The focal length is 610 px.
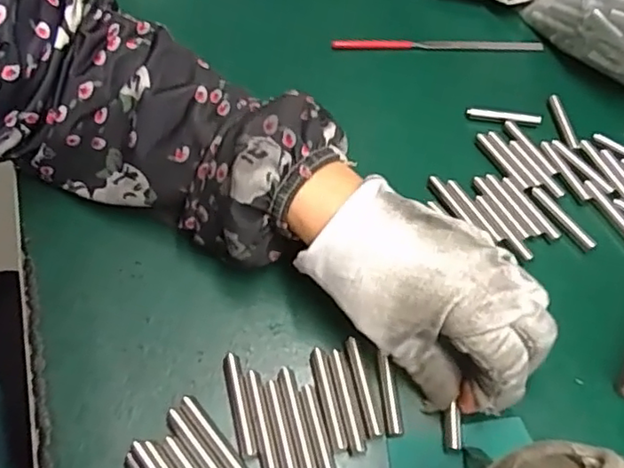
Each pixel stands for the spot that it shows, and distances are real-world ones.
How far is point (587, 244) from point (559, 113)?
107 mm

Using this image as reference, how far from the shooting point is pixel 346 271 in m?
0.267

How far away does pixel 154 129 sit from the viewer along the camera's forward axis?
0.296m

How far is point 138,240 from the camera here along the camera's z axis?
32.8 centimetres

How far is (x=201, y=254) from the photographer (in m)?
0.328

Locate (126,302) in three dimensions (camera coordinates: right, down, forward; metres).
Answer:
(-0.093, 0.034, 0.305)

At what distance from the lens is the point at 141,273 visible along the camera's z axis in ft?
1.036

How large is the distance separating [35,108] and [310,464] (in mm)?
215

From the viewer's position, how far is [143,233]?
0.331m

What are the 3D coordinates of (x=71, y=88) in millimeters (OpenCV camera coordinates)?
(-119, -72, 300)

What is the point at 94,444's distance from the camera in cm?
26.9

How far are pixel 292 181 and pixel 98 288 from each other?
0.116 m

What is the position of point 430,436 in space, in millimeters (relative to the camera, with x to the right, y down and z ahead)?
(55, 94, 285)

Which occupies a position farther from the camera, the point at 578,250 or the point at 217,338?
the point at 578,250

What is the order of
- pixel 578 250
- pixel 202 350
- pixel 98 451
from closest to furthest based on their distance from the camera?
pixel 98 451 < pixel 202 350 < pixel 578 250

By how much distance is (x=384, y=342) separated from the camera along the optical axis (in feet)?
0.899

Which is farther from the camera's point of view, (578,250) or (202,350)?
(578,250)

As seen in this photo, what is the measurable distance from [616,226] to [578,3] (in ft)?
0.545

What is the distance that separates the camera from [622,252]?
13.92 inches

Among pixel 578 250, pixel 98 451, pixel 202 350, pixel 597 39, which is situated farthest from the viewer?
pixel 597 39

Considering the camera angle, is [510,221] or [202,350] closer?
[202,350]
